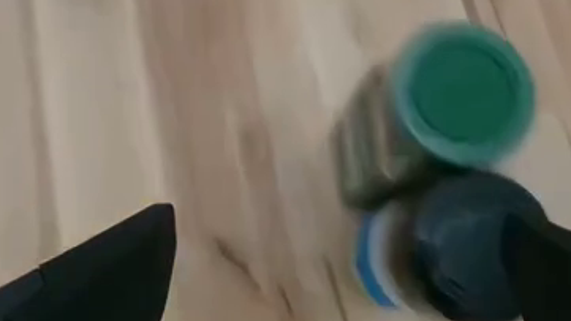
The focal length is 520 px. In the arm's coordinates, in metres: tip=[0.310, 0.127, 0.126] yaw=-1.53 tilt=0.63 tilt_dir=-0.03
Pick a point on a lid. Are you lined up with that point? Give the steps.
Lid: pixel (461, 75)
Where the gripper would land if lowered vertically: (301, 260)
Error right in the image ~ 0.041 m
Error up in the image ~ 0.049 m
Image right, in the arm's axes = (cos(yaw), sin(yaw)) = (cos(-1.53), sin(-1.53)) = (0.041, -0.999)
Image up, in the arm's axes = (-sin(yaw), cos(yaw)) = (0.999, 0.041)
Move = error right * image right + error up * image up = 0.041 * (0.041, -0.999) + 0.049 * (0.999, 0.041) = (0.051, -0.039) m
Goal = tip + move = (0.310, 0.127) + (0.051, -0.039) = (0.361, 0.088) m
Length of the move = sqrt(0.051**2 + (-0.039)**2) = 0.064 m
Lined up (within 0.02 m)? 0.064 >= 0.02, so no
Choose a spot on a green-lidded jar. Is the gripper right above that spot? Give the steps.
Green-lidded jar: pixel (437, 117)
Where the gripper would land if lowered vertically: (301, 260)
Error right in the image ~ 0.032 m
Error up in the image ~ 0.036 m
Image right, in the arm's axes = (cos(yaw), sin(yaw)) = (cos(-1.53), sin(-1.53)) = (0.041, -0.999)
Image up, in the arm's axes = (-sin(yaw), cos(yaw)) = (0.999, 0.041)
Move = error right * image right + error up * image up = 0.032 * (0.041, -0.999) + 0.036 * (0.999, 0.041) = (0.037, -0.030) m
Goal = tip + move = (0.310, 0.127) + (0.037, -0.030) = (0.347, 0.097) m
Length of the move = sqrt(0.037**2 + (-0.030)**2) = 0.048 m
Lined up (within 0.02 m)? 0.048 >= 0.02, so no
